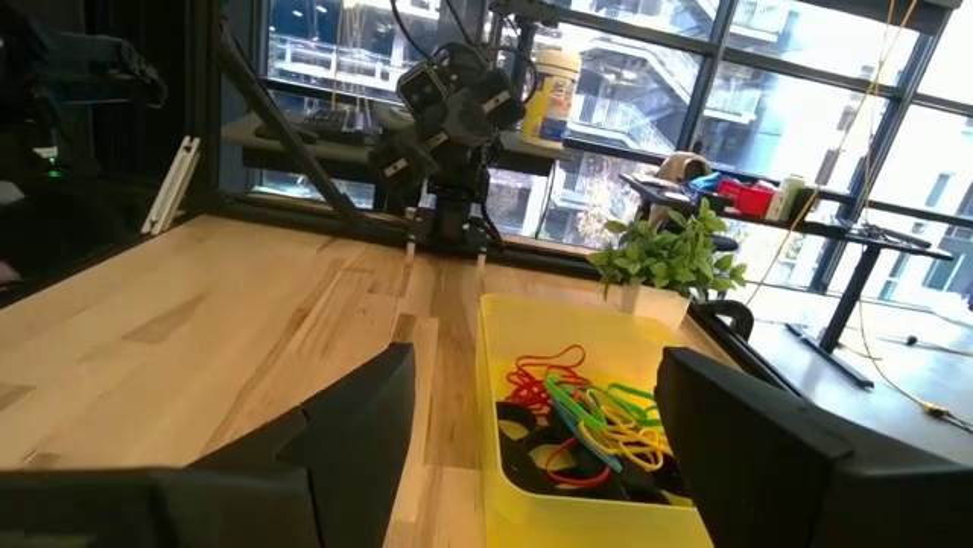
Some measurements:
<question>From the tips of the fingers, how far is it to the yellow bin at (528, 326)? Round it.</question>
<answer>15 in</answer>
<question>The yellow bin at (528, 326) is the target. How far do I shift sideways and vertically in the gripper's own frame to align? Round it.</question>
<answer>1 in right; 6 in down</answer>
